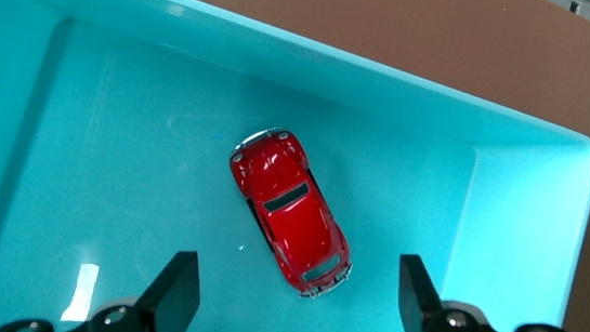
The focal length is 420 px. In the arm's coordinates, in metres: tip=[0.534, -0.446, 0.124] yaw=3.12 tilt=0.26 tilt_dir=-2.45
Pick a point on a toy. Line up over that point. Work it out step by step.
Toy: at (291, 214)
Going straight down, the gripper lands at: (281, 225)
Error right in the image ~ 0.006 m
Error up in the image ~ 0.006 m
Image right, in the arm's axes = (cos(yaw), sin(yaw)) = (cos(3.12), sin(3.12)) = (-1.000, 0.022)
Image up, in the arm's axes = (-sin(yaw), cos(yaw)) = (-0.022, -1.000)
Move = error right * image right + error up * image up = 0.006 * (-1.000, 0.022) + 0.006 * (-0.022, -1.000) = (-0.006, -0.006) m
Target = tip + move = (0.534, -0.446) + (-0.006, -0.006) = (0.528, -0.452) m
Length of the move = sqrt((-0.006)**2 + (-0.006)**2) = 0.008 m
Lined up to begin with (within 0.02 m)? 0.008 < 0.02, so yes
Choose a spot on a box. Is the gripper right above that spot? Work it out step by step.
Box: at (522, 212)
Going straight down, the gripper lands at: (281, 225)
Error right in the image ~ 0.147 m
Error up in the image ~ 0.004 m
Image right, in the arm's axes = (cos(yaw), sin(yaw)) = (cos(3.12), sin(3.12)) = (-1.000, 0.022)
Image up, in the arm's axes = (-sin(yaw), cos(yaw)) = (-0.022, -1.000)
Move = error right * image right + error up * image up = 0.147 * (-1.000, 0.022) + 0.004 * (-0.022, -1.000) = (-0.147, -0.001) m
Target = tip + move = (0.534, -0.446) + (-0.147, -0.001) = (0.387, -0.447) m
Length of the move = sqrt((-0.147)**2 + (-0.001)**2) = 0.147 m
Lined up (within 0.02 m)? 0.147 >= 0.02, so no
